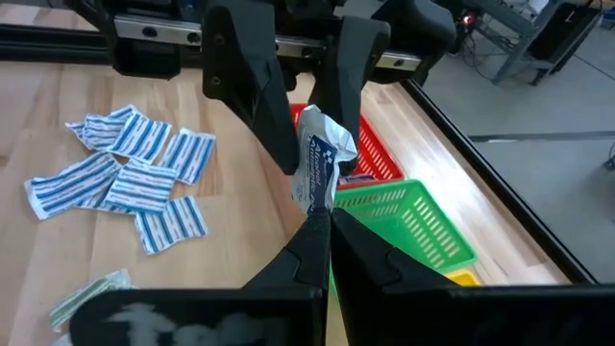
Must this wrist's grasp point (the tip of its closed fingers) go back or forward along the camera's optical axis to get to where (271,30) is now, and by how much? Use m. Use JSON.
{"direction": "forward", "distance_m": 0.031}

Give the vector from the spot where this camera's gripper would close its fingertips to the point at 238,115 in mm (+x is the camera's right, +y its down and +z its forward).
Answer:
(-46, -47, 55)

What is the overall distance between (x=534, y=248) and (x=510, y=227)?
3.8cm

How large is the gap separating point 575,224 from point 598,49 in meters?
3.54

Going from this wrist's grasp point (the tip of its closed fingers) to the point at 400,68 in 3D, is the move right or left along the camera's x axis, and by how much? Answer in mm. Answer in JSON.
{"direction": "right", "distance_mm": 49}

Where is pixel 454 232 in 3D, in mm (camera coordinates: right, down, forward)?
(161, 68, 338)

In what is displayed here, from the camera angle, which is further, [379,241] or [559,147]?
[559,147]

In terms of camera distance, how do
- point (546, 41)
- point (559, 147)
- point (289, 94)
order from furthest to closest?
point (546, 41), point (559, 147), point (289, 94)

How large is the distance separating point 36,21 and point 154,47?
539 millimetres

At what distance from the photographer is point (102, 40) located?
1.649ft

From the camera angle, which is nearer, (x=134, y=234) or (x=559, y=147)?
(x=134, y=234)

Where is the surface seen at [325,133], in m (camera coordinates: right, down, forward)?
(0.007, -0.013, 0.116)

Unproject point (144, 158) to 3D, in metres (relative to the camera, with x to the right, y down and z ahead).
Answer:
(-0.194, -0.014, 0.373)

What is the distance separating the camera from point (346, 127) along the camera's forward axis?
0.14m

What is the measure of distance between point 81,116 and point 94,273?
22.9cm

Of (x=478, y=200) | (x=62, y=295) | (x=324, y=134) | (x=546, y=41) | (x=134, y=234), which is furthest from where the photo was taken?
(x=546, y=41)

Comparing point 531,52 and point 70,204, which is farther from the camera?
point 531,52

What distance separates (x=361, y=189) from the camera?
13.58 inches

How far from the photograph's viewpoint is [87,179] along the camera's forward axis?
1.104 feet

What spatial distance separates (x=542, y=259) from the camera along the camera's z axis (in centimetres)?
41.2

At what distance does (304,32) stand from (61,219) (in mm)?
302

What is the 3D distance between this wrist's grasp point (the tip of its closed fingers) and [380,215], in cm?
29.8

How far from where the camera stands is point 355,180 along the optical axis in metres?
0.41

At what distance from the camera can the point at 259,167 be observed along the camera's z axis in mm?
412

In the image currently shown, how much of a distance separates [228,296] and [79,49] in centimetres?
59.4

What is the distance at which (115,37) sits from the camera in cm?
14.2

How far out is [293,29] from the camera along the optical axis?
0.545ft
